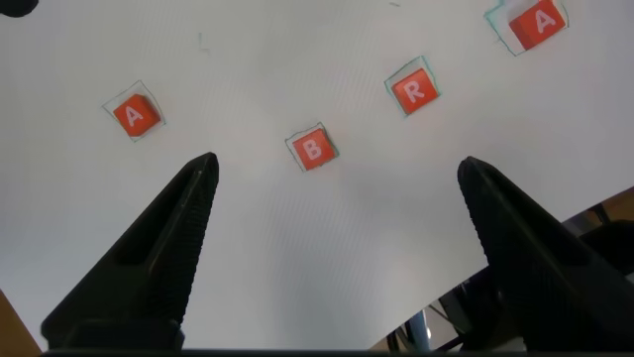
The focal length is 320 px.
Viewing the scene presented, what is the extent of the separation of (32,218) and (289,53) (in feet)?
1.071

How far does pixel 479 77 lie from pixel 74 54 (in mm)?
396

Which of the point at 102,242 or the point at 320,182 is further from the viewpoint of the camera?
the point at 102,242

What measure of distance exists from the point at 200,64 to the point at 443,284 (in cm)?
32.1

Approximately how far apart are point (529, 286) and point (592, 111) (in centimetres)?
30.1

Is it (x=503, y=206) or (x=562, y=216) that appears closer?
(x=503, y=206)

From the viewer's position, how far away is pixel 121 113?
30.5 centimetres

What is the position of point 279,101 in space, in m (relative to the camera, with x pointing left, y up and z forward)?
(0.030, 0.073, 0.309)

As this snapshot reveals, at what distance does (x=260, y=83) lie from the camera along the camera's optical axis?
12.14 inches

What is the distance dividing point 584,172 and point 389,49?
0.708 ft

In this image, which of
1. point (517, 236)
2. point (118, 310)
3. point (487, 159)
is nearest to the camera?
point (118, 310)

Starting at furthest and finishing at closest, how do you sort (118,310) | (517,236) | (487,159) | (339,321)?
(339,321) > (487,159) > (517,236) > (118,310)

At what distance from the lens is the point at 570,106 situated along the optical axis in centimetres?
29.1

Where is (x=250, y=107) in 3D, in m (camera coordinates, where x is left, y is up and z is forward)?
(0.059, 0.068, 0.312)

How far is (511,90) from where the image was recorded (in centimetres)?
29.3

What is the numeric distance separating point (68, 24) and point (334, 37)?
265mm

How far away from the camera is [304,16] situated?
0.980 ft

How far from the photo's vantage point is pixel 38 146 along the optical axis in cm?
33.2

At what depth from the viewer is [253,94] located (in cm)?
31.0

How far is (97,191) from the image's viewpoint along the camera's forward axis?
1.091ft

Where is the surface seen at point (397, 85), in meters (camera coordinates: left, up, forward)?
(-0.078, 0.083, 0.288)

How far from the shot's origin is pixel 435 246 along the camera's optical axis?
1.025 feet
